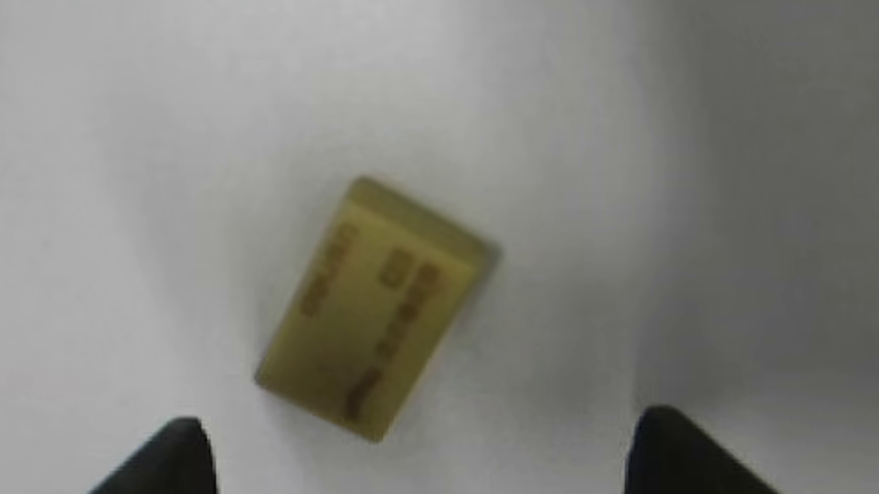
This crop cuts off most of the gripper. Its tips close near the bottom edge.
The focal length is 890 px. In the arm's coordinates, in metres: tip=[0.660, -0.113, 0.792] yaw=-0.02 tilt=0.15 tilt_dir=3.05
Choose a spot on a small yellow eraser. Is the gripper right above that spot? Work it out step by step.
Small yellow eraser: at (376, 304)
Where the gripper would land: (431, 448)
Offset right in the picture ≈ -0.007 m
Offset up in the picture ≈ 0.024 m
Picture right, in the arm's axes = (cos(yaw), sin(yaw)) = (cos(-0.02), sin(-0.02)) = (1.000, -0.020)
Picture up, in the arm's axes = (-sin(yaw), cos(yaw)) = (0.020, 1.000)
Move = offset right · picture right + offset up · picture up = -0.007 · (1.000, -0.020) + 0.024 · (0.020, 1.000) = (-0.007, 0.024) m
Goal = tip + move = (0.660, -0.113) + (-0.007, 0.024) = (0.653, -0.089) m
Distance to move = √((-0.007)² + 0.024²) = 0.025 m
Lined up (within 0.02 m)? 0.025 ≥ 0.02, so no
